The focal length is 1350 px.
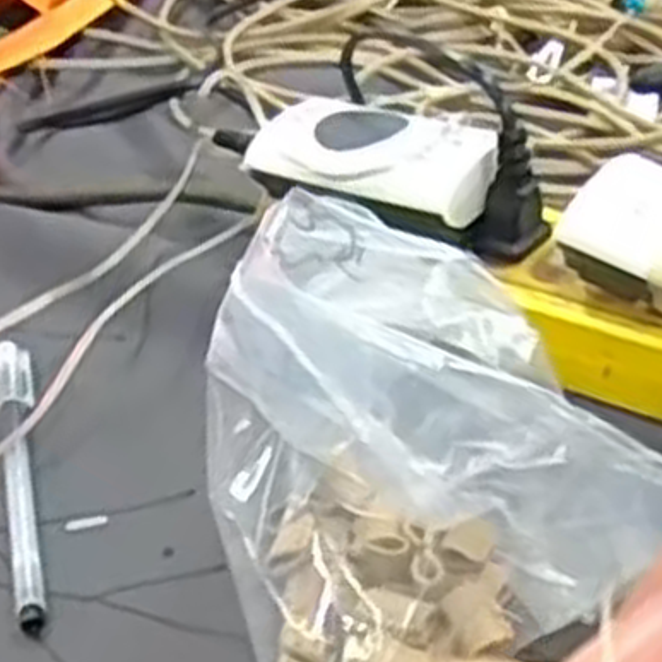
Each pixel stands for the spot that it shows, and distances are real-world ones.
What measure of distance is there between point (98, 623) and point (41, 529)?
0.149ft

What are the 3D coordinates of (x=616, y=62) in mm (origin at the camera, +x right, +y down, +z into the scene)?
(134, -126, 629)

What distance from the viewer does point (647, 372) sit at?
0.422 metres

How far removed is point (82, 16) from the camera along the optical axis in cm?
71.9

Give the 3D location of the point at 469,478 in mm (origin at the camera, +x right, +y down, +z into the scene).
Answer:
(32, 34, 309)

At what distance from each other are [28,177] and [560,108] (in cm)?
23.9

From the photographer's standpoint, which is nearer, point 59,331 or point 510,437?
point 510,437

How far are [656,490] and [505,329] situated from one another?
5.9cm

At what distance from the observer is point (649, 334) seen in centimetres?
42.0

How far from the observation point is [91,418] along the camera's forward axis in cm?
46.9

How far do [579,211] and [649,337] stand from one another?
0.046 m

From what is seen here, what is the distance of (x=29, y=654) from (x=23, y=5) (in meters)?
0.447

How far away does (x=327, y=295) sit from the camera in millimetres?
339

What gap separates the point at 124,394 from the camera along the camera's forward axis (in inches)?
18.80

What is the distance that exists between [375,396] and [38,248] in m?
0.276

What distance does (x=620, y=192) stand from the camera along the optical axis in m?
0.421

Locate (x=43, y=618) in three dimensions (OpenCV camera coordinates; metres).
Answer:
(-0.081, 0.082, 0.388)

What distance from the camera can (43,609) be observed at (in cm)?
38.9

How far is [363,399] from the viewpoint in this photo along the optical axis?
308mm
